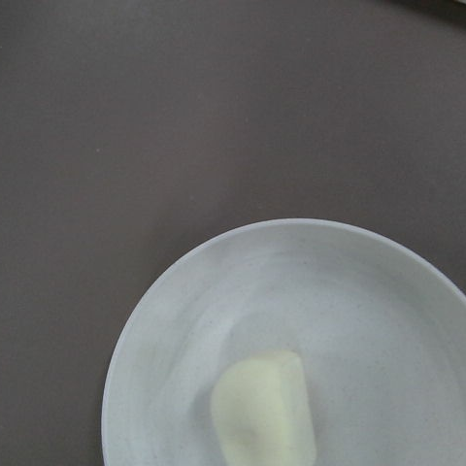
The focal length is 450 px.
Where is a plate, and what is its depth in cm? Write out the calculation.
Pixel: (412, 385)
Edges: (315, 219), (315, 430)
Size in the image = 430 - 219 = 211 px
Real size ≈ 10.7 cm
Depth = focal length × real size / size in the image = 450 × 10.7 / 211 = 22.8 cm
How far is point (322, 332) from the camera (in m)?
0.24
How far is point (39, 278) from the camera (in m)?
0.30
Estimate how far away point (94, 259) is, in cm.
28.9
